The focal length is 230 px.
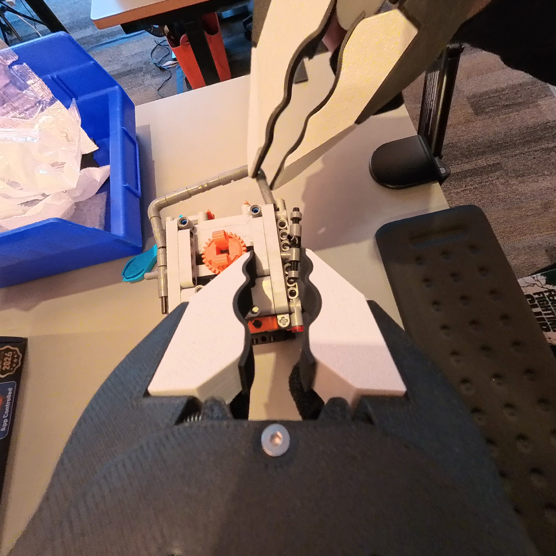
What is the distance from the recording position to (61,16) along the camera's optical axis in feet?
7.01

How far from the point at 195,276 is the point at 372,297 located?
0.553ft

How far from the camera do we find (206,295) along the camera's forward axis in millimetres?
97

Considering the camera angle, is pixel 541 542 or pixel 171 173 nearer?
pixel 541 542

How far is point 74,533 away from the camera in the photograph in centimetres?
3.8

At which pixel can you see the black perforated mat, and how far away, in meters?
[469,316], 0.199 meters

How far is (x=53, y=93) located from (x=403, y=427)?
1.420 feet

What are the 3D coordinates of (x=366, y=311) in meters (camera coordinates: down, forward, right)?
(0.013, 0.088, 0.034)

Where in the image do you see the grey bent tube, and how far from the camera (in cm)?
[192, 192], 16.4 cm

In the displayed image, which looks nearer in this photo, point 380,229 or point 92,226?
point 380,229

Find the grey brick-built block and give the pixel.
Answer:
(231, 255)

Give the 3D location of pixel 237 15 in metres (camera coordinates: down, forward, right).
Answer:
(-2.039, 1.814, -0.312)

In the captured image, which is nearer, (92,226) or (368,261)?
(368,261)

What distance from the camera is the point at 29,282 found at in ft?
0.93

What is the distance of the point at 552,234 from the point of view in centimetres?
113.9

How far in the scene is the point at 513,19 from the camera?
6.42 inches

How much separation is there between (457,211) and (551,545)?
254 millimetres

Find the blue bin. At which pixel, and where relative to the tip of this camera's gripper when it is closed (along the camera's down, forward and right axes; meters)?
(90, 186), offset (-0.082, 0.098, -0.201)

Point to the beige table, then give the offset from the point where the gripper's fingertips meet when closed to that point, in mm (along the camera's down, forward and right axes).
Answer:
(195, 126), offset (-188, 161, -111)

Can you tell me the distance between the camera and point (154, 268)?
10.60 inches

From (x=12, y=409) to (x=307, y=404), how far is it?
1.001ft

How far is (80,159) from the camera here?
0.747ft
